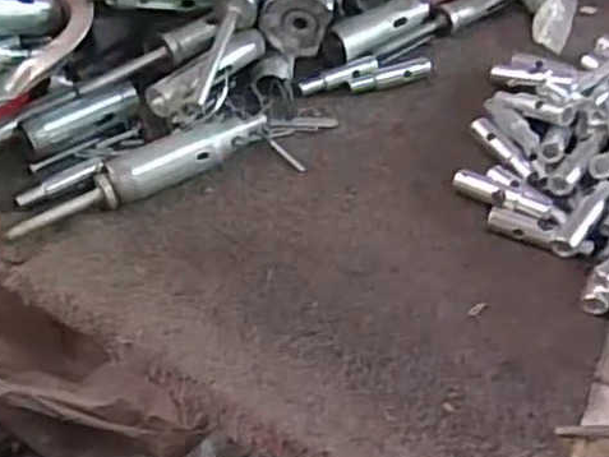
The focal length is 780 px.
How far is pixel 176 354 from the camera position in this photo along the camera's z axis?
0.355 metres

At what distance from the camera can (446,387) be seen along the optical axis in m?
0.353

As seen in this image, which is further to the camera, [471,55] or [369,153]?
[471,55]

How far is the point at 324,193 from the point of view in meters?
0.430

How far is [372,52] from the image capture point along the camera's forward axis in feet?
1.621

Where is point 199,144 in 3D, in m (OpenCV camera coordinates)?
(-0.057, -0.045, 0.420)

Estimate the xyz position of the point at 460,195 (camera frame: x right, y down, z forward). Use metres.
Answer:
(0.082, -0.017, 0.430)

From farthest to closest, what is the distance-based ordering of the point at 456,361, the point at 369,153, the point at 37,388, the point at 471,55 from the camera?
the point at 37,388 → the point at 471,55 → the point at 369,153 → the point at 456,361

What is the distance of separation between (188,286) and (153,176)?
0.066 meters

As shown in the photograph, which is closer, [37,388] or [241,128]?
[241,128]

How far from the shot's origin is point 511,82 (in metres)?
0.480

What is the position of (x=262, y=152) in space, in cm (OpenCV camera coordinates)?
(-2.5, -4.3, 45.0)

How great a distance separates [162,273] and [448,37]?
0.828 ft

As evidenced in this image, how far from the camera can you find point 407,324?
1.229ft

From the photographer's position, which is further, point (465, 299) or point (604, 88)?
point (604, 88)

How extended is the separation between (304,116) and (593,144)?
15.6 centimetres

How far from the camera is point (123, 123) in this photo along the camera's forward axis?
17.70 inches

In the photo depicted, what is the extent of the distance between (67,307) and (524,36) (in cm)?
33.1

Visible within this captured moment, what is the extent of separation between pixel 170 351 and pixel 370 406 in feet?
0.308

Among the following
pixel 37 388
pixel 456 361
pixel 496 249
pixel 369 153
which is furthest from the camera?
pixel 37 388

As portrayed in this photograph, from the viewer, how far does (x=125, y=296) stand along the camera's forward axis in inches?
14.87

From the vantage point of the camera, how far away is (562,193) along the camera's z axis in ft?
1.356

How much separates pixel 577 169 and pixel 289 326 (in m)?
0.167
